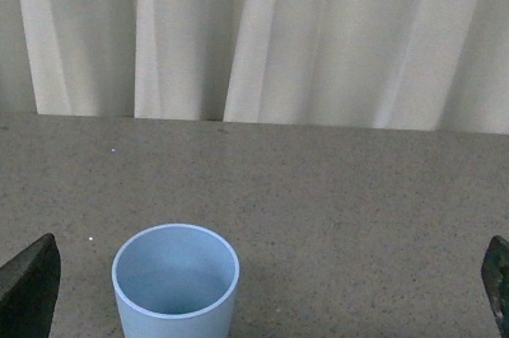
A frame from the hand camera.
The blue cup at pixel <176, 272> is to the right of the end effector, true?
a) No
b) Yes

a

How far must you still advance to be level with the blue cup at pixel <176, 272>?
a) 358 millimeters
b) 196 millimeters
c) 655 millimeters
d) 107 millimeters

b

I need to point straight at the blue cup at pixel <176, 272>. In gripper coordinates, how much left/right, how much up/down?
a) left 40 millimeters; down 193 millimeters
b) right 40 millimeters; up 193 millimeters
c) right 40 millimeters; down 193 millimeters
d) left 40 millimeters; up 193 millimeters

a

